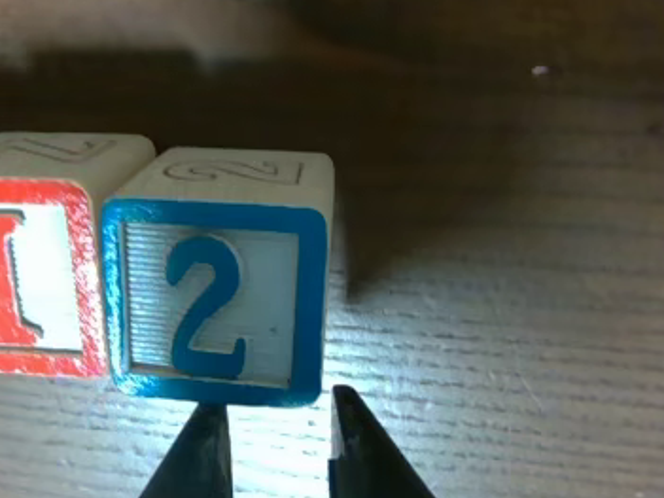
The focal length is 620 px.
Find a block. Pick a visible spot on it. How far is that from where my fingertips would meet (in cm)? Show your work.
Where the fingertips would meet: at (261, 448), depth ≈ 9.5 cm
Block: at (216, 224), depth ≈ 7.7 cm
Ahead = object depth − fingertip depth = 7.7 − 9.5 = -1.8 cm
Right of the fingertips ≈ -0.6 cm
Down from the fingertips ≈ -3.5 cm
Distance = √(ahead² + right² + down²) = √((-1.8)² + (-0.6)² + (-3.5)²) = 4.0 cm
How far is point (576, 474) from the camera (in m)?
0.116
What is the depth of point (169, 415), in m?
0.124
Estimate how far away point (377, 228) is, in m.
0.105
